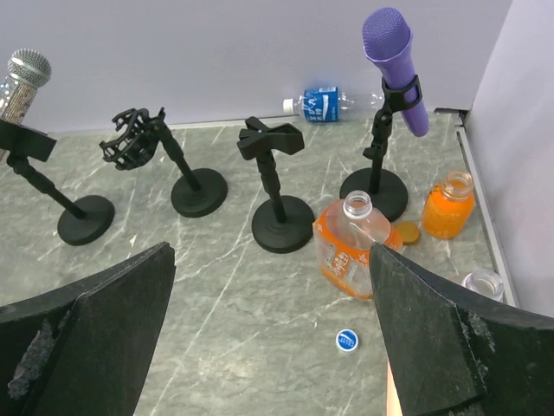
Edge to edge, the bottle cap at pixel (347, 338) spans 2.9 cm.
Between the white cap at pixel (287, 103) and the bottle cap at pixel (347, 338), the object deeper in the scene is the white cap.
